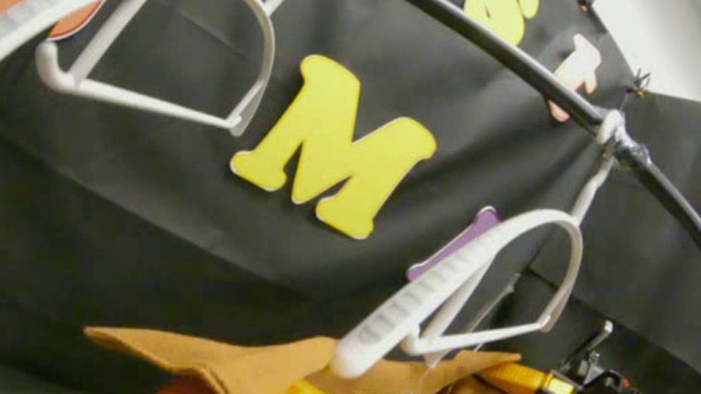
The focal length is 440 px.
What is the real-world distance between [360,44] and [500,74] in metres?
0.34

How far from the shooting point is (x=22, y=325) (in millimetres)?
633

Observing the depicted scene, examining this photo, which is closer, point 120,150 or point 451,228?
point 120,150

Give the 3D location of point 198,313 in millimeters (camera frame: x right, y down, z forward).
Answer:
(-272, 250, 747)

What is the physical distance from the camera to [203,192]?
2.175 ft

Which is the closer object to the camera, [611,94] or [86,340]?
[86,340]

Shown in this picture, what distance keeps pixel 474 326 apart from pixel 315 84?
2.284 ft

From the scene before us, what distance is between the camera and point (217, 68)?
1.976ft

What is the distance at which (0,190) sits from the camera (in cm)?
51.8

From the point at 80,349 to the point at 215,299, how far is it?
321 mm

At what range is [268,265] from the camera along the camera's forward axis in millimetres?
760

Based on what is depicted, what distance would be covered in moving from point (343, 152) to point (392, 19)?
0.940ft

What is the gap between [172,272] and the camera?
69.3cm

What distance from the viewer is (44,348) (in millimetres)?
675

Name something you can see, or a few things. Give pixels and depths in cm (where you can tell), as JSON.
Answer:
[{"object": "tan-brown garment", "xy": [247, 366]}, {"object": "black curved rail", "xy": [440, 7], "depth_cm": 23.4}]

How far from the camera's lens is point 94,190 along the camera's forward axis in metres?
0.59

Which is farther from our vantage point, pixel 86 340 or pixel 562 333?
pixel 562 333

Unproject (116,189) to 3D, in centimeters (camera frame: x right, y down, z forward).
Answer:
(-35.7, -1.0, 60.0)
